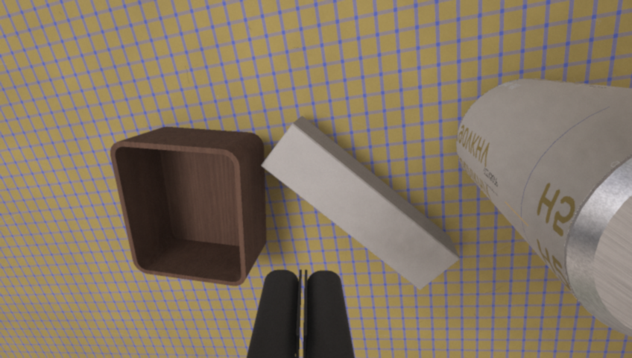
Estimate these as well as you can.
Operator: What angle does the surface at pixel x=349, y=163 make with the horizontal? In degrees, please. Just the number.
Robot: 90
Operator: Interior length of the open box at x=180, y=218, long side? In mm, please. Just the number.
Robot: 86
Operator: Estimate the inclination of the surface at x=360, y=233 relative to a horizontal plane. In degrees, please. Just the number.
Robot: 0
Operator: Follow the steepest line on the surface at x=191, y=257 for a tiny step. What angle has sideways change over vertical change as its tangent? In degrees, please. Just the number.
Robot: 0
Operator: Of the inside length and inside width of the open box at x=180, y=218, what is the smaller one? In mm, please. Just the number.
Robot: 74
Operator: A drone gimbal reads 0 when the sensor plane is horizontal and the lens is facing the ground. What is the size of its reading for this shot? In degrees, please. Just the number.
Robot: 23
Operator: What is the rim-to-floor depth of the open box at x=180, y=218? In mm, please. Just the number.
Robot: 40
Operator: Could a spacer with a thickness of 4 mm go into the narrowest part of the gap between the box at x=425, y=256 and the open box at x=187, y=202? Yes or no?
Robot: yes
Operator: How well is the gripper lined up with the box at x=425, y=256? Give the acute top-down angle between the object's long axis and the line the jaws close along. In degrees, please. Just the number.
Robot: 36
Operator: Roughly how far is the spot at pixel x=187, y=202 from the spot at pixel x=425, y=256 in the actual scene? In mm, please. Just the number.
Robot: 172
